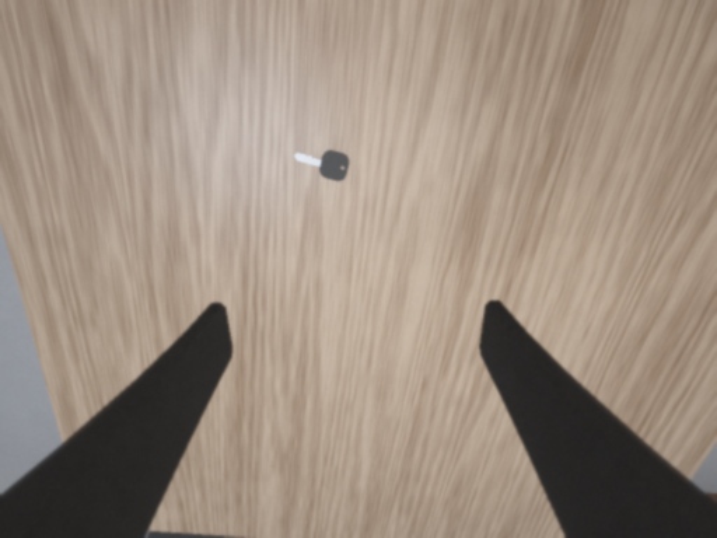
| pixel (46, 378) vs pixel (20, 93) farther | Pixel (46, 378) |
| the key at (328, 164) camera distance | 355 mm |
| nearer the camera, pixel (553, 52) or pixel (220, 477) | Pixel (553, 52) |
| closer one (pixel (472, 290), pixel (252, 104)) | Pixel (252, 104) |
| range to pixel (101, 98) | 334 mm |
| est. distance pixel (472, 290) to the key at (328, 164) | 211 mm |
